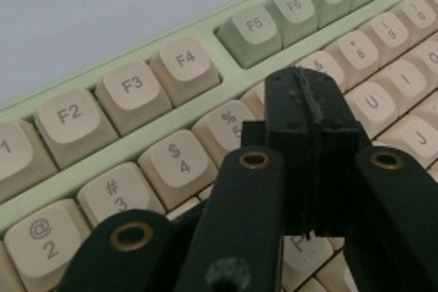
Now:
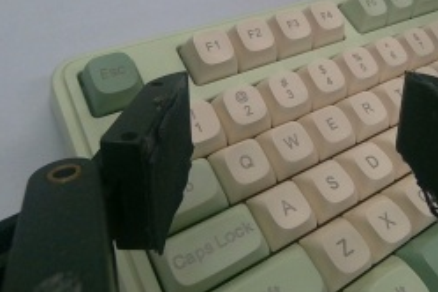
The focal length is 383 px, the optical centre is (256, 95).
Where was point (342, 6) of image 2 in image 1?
[219, 31]
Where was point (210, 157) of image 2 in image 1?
out of view
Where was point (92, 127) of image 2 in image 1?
out of view
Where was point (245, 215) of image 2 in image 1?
out of view
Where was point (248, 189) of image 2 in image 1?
out of view
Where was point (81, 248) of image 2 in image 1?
on the gripper
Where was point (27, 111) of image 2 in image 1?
out of view
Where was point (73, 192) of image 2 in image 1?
on the gripper
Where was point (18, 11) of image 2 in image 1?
out of view
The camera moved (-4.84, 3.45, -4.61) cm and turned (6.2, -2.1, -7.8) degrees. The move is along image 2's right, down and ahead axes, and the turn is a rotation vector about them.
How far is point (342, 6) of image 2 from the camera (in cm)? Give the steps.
Match in image 1: (219, 31)
Lens distortion: small
Corrected for the turn = (219, 31) rotated by (-6.2, 2.1, 7.8) degrees = (240, 70)
Disparity in x = 240 - 342 = -102 px
Pixels from centre = 240 - 256 = -16 px
Depth = (focal length · move right - pixels from centre · move ahead) / disparity = (383 · (-4.84) - (-16) · (-4.61)) / (-102) = (-1853.72 - 73.76) / (-102) = -1927.48 / (-102) = 18.9 cm
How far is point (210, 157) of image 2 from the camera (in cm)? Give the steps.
Match in image 1: out of view, so can't triangulate
Depth ≈ 12.6 cm
